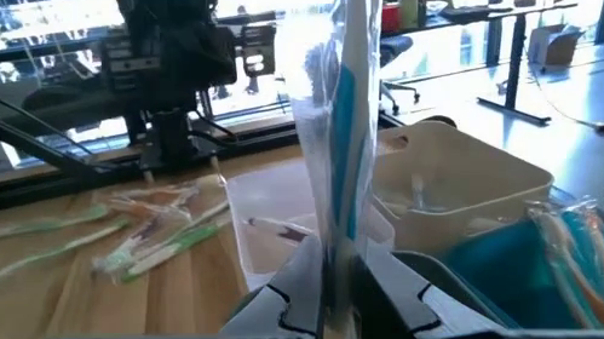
By my estimate, the spot at (391, 58) is 338.9 centimeters from the camera.
Relative to the spot at (218, 319), the spot at (416, 176) is further back by 15.1 centimeters.
Checking the spot at (356, 312) against the spot at (515, 3), the farther from the camera turns out to be the spot at (515, 3).
